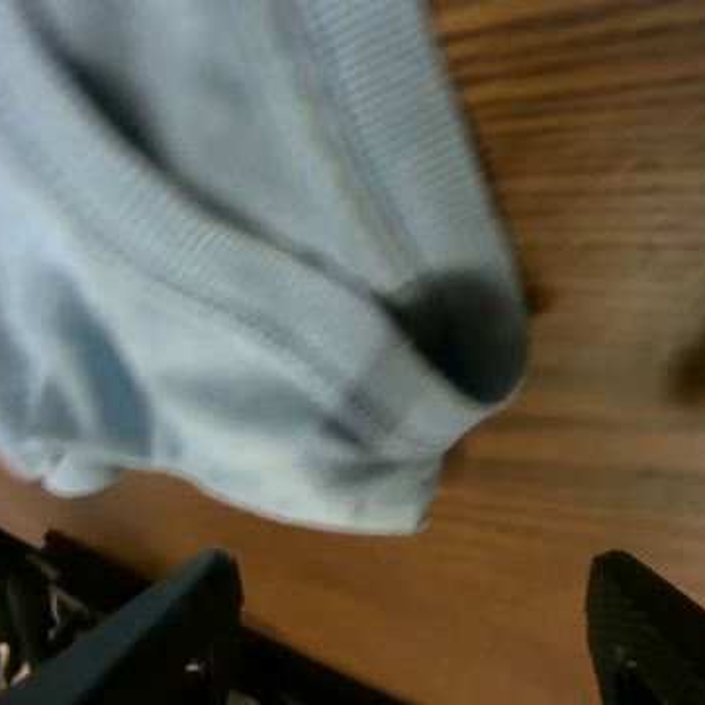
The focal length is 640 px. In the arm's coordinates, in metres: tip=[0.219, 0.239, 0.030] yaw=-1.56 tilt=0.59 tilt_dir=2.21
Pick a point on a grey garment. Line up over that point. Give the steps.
Grey garment: pixel (163, 228)
Going straight down, the gripper lands at: (514, 403)
Gap right in the picture ~ -0.049 m
Gap up in the picture ~ 0.040 m
Picture right, in the arm's axes = (cos(yaw), sin(yaw)) = (cos(-1.56), sin(-1.56)) = (0.011, -1.000)
Picture up, in the arm's axes = (-sin(yaw), cos(yaw)) = (1.000, 0.011)
Move = gap right * picture right + gap up * picture up = -0.049 * (0.011, -1.000) + 0.040 * (1.000, 0.011) = (0.039, 0.049) m
Target = tip + move = (0.219, 0.239) + (0.039, 0.049) = (0.258, 0.288) m
Length of the move = sqrt(0.039**2 + 0.049**2) = 0.063 m
Already lined up (within 0.02 m)? 0.063 >= 0.02, so no
